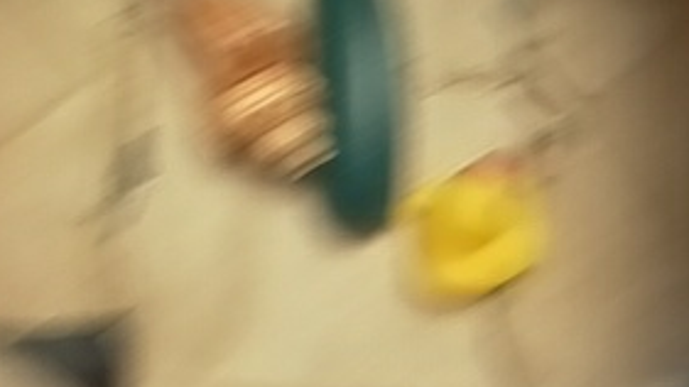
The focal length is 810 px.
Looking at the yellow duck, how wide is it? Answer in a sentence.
From the image, the width of the yellow duck is estimated at 4.0 centimeters.
